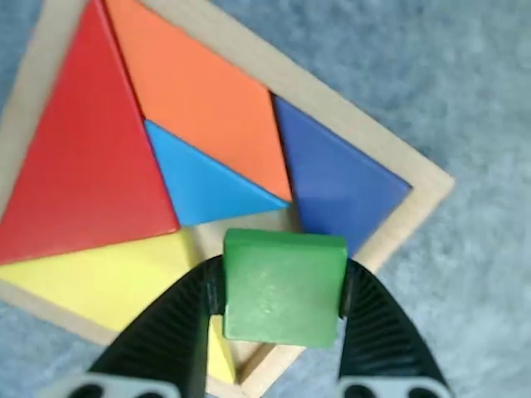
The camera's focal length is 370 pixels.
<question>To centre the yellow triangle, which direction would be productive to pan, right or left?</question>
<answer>Left.</answer>
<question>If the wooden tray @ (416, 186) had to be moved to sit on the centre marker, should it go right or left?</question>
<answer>Left.</answer>
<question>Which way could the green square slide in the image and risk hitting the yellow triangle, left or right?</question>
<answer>Left.</answer>
